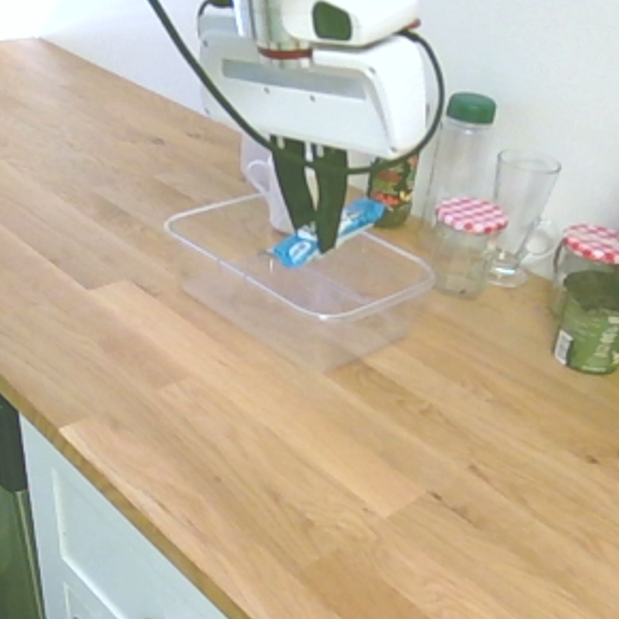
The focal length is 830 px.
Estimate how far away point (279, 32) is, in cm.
56.6
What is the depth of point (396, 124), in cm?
56.9
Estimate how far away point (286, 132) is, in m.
0.644
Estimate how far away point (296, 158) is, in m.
0.660
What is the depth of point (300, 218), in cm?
69.1
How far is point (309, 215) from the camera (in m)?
0.699
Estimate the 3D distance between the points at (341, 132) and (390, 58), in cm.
7.1
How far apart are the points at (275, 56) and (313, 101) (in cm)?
4.1
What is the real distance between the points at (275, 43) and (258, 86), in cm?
5.0
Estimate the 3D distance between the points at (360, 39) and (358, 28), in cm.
0.6
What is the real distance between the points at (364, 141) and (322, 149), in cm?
5.0
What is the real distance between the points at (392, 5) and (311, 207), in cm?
18.6
